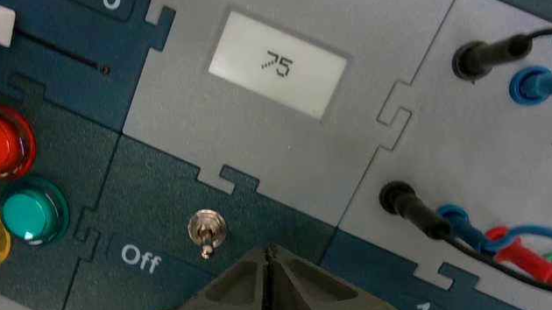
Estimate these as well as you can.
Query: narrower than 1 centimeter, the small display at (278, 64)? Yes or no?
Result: No.
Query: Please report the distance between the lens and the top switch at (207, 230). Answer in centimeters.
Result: Approximately 16 centimeters.
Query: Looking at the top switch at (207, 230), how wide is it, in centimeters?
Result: Approximately 2 centimeters.
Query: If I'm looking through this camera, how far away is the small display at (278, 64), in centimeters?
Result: Approximately 14 centimeters.
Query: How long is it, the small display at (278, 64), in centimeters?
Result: Approximately 5 centimeters.
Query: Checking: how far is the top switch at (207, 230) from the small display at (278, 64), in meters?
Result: Approximately 0.07 meters.
